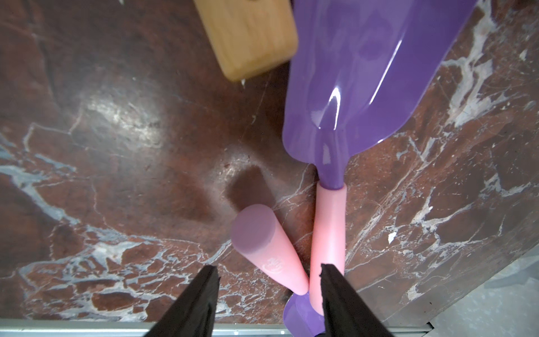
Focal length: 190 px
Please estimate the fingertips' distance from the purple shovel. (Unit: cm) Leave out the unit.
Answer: 10.5
